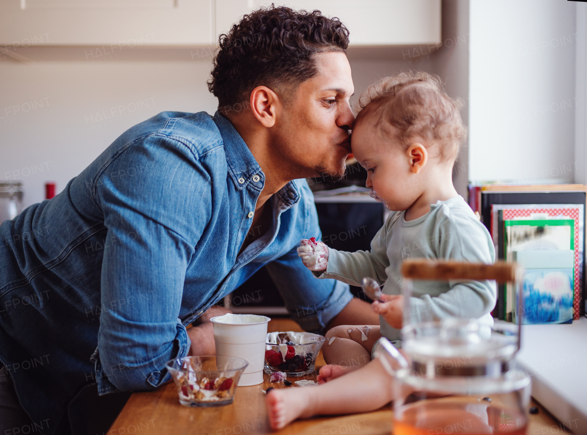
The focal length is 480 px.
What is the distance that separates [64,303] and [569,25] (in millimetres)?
1553

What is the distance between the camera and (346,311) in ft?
3.86

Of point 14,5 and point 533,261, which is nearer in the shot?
point 533,261

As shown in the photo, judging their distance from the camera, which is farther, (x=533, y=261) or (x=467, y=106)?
(x=467, y=106)

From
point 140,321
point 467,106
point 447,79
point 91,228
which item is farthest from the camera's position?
point 447,79

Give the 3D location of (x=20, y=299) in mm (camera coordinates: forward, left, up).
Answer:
(1011, 572, -171)

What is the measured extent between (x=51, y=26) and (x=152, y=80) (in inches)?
19.8

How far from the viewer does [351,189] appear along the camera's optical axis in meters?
1.78

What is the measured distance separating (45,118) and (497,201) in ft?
6.70

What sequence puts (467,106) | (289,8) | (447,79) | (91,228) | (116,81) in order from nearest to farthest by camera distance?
(91,228)
(289,8)
(467,106)
(447,79)
(116,81)

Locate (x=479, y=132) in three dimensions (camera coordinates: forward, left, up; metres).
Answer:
(1.50, -0.58, 0.27)

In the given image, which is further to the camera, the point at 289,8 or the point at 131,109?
the point at 131,109

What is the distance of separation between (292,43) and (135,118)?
1.45m

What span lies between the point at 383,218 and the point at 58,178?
1558mm

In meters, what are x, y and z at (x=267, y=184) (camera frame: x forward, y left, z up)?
(1.12, 0.06, 0.08)

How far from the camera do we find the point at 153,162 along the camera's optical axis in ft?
2.75

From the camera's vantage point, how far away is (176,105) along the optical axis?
7.48 ft

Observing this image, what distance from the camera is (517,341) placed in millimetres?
507

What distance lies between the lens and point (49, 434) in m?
1.05

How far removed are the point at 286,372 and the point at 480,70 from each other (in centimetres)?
117

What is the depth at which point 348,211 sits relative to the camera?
69.2 inches

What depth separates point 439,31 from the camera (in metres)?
1.79

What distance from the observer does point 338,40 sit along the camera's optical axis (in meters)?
1.08
